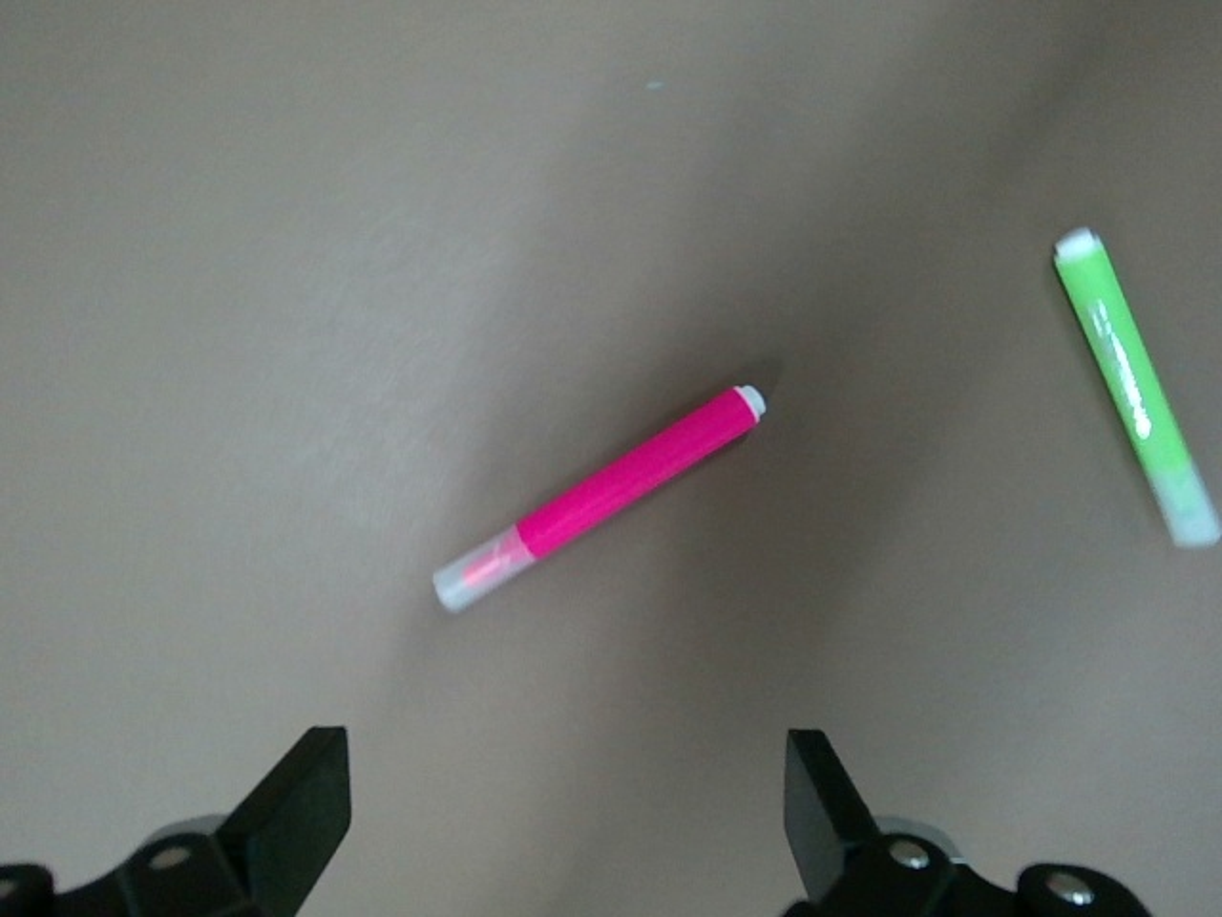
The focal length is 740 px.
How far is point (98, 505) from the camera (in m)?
0.239
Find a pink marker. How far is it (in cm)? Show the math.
Position in the image: (602, 497)
Edge pixels: (439, 597), (761, 396)
Size in pixels = sqrt((761 - 439)^2 + (597 - 396)^2) = 380 px
Actual size: about 12.9 cm
Distance = focal length * actual size / size in pixels = 740 * 12.9 / 380 = 25.1 cm
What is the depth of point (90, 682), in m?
0.251
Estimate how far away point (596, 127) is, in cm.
23.0
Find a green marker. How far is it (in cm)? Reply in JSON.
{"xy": [1137, 388], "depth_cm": 25.9}
